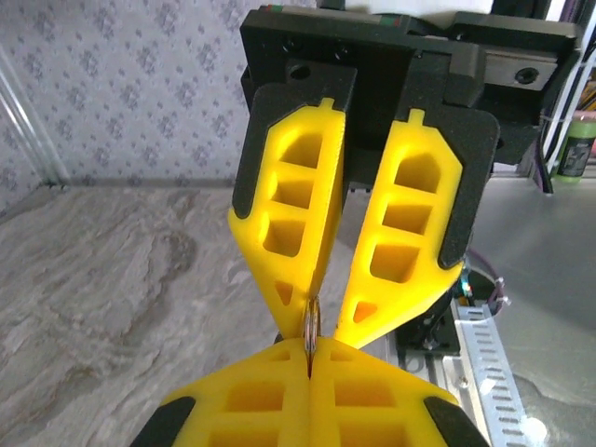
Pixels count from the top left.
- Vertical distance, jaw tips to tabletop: 29.3 cm
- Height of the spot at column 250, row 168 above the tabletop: 32.9 cm
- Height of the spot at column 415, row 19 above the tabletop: 35.7 cm
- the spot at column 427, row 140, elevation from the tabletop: 33.6 cm
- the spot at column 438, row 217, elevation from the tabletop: 32.2 cm
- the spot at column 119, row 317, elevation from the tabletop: 0.0 cm
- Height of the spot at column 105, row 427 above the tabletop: 0.0 cm
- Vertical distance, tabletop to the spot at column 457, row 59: 35.1 cm
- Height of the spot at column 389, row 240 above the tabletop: 31.7 cm
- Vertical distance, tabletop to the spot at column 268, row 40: 35.5 cm
